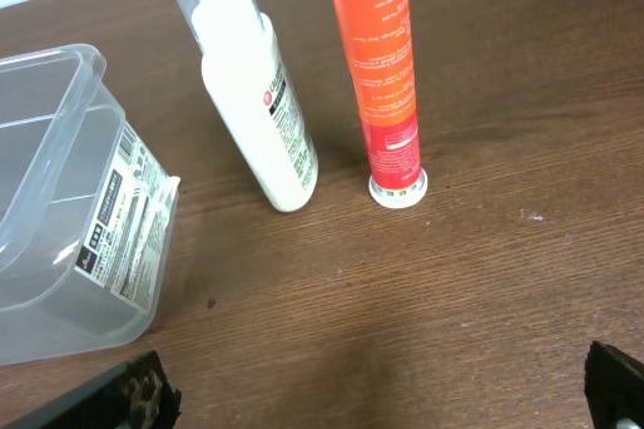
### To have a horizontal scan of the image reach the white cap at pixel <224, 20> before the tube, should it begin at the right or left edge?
left

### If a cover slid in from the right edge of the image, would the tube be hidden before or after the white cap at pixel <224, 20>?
before

